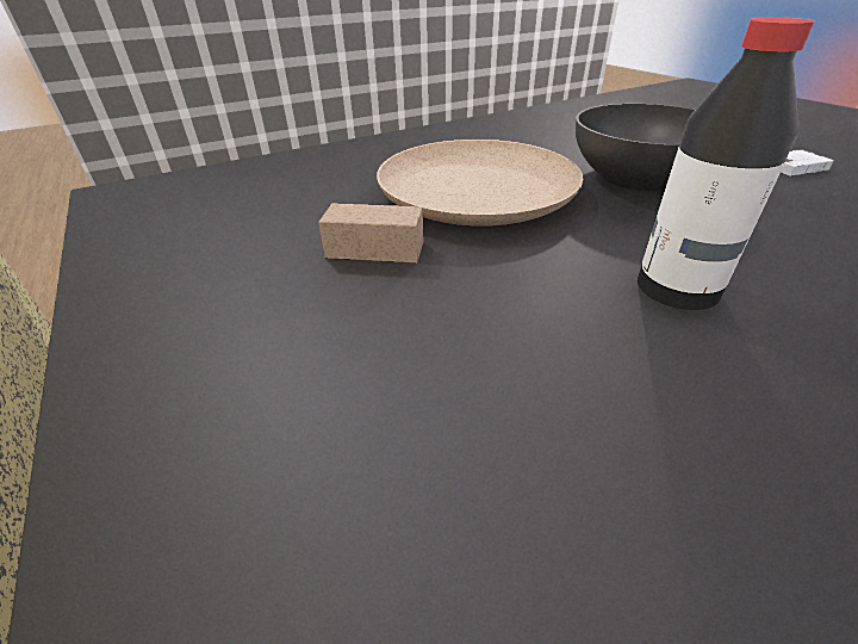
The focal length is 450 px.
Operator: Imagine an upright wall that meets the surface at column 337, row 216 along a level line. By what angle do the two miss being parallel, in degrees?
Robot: 89
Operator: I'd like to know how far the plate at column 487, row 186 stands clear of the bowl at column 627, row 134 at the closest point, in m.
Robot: 0.015
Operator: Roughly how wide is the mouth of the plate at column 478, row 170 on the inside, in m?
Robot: 0.219
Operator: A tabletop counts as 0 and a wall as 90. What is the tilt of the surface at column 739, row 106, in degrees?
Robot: 64
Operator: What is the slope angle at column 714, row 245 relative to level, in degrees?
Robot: 90
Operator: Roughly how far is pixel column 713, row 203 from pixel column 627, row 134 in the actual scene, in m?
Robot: 0.340
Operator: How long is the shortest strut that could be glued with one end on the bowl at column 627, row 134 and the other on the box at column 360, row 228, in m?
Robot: 0.216
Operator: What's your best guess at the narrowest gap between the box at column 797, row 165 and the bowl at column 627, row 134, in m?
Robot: 0.094
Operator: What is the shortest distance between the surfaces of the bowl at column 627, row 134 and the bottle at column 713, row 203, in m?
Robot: 0.125
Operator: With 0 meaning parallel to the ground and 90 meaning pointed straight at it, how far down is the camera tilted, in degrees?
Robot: 39
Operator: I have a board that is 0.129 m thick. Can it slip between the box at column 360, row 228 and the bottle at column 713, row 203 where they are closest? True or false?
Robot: true
